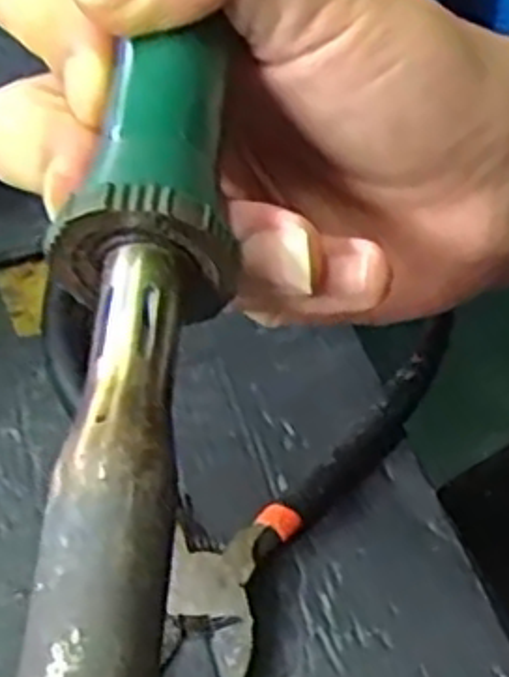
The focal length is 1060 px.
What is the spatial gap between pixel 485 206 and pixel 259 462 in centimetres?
9.2

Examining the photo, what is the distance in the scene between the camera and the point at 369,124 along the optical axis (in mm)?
224

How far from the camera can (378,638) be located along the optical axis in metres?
0.241

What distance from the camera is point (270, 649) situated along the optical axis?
9.42 inches

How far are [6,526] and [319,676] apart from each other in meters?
0.090

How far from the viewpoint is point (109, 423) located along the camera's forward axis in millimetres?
169

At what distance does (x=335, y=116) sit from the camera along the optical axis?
0.224m

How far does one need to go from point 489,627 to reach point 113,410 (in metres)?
0.120

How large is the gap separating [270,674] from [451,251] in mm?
107

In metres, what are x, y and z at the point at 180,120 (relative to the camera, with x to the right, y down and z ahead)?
(-0.013, -0.039, 0.206)

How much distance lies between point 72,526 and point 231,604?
0.294 ft

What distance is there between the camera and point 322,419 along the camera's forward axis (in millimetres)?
292

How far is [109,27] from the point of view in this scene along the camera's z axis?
0.208 meters

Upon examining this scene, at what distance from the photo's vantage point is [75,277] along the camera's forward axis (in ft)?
0.646

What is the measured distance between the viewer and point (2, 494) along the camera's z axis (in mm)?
278

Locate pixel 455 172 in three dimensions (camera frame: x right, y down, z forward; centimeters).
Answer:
(4.4, -3.6, 23.8)

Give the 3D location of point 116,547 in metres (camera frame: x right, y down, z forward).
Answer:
(-0.020, 0.031, 0.157)
